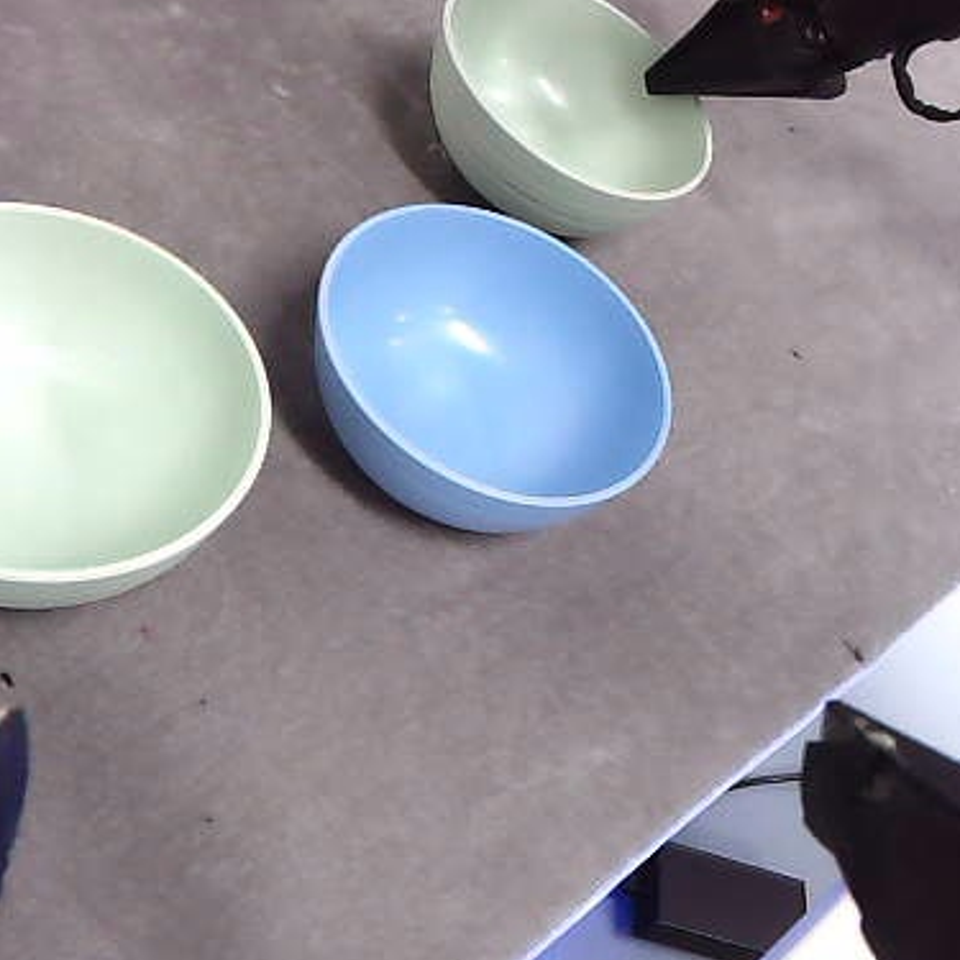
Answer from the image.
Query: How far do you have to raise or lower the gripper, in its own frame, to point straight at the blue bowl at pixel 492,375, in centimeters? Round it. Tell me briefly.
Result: It's 4 cm down in the gripper's frame.
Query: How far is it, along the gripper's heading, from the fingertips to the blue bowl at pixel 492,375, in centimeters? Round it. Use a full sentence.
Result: The fingertips would come level with the blue bowl at pixel 492,375 after a forward move of 35 cm.
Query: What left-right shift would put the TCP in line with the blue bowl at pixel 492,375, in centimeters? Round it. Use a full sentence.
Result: The sideways correction needed to align the end effector with the blue bowl at pixel 492,375 is 3 cm right.
